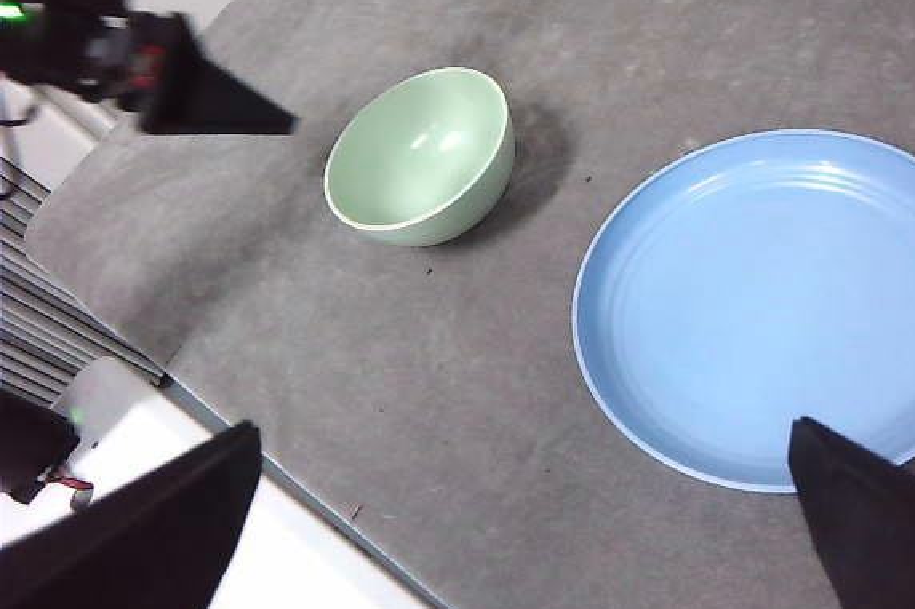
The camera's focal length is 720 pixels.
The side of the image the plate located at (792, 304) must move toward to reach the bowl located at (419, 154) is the left.
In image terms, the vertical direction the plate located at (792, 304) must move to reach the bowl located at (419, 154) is up.
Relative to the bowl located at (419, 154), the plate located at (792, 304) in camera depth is closer.
